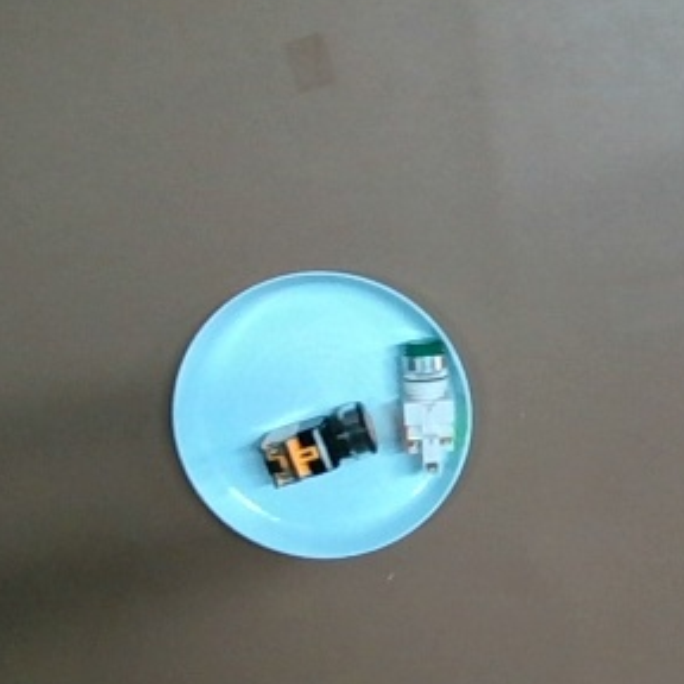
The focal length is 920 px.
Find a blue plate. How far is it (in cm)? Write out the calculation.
Location: (300, 345)
Edges: (174, 414), (471, 414)
Apparent size = 471 - 174 = 297 px
Physical size ≈ 18.6 cm
Distance = focal length · physical size / apparent size = 920 · 18.6 / 297 = 57.6 cm
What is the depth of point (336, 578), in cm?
61.9
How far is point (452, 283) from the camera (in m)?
0.58
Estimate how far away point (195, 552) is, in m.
0.61
